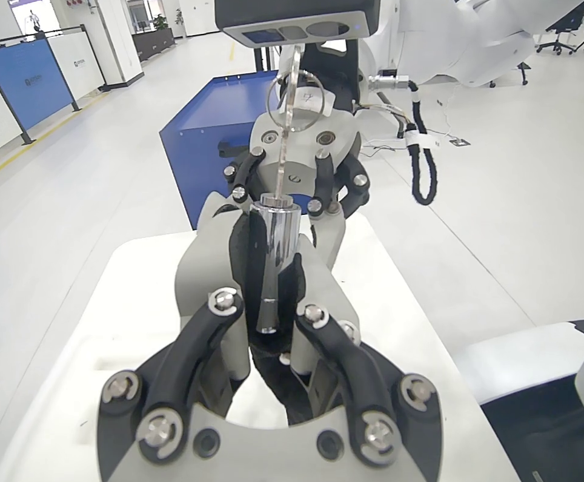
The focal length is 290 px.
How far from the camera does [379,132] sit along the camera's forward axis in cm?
273.6

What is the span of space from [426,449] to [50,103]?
5.413 m

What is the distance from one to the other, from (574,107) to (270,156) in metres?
4.155

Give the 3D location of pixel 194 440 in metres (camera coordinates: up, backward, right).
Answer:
(-0.042, -0.058, -0.020)

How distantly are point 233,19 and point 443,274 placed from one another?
1473 mm

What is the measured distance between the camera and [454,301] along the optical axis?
4.101 feet

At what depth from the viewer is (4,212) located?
2.032 m

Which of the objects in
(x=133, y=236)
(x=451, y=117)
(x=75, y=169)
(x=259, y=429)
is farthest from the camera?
(x=451, y=117)

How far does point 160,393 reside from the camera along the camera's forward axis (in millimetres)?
63

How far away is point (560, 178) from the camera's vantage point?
194.0cm

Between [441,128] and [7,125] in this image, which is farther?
[7,125]

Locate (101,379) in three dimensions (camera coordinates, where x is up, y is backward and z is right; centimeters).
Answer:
(-19.6, -37.9, -26.7)

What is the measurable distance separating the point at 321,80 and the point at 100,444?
0.745ft

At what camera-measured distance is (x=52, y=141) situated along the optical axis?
3.276 metres

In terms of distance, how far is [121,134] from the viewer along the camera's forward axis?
124.28 inches

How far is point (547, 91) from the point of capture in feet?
10.853

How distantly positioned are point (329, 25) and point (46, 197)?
2.877 meters

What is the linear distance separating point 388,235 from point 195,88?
4.064 m

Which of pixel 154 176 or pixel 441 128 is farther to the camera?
pixel 441 128

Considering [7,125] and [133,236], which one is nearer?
[133,236]

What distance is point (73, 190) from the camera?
2.213 metres

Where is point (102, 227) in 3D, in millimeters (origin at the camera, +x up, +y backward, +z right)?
(88, -1773, -1230)

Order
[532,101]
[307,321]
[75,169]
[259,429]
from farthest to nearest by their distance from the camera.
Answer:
[532,101] → [75,169] → [307,321] → [259,429]
